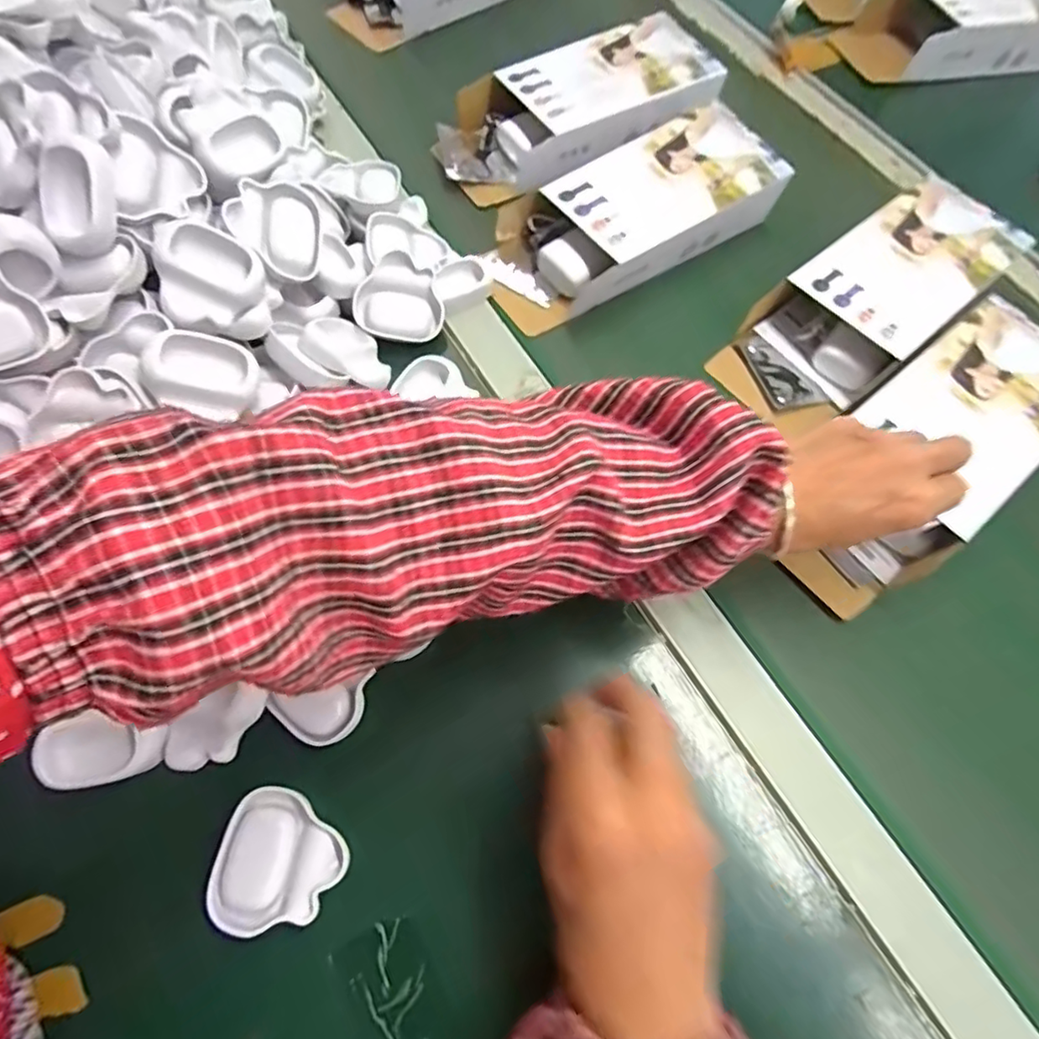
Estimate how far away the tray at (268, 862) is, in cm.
30.0
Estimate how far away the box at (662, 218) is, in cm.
49.0
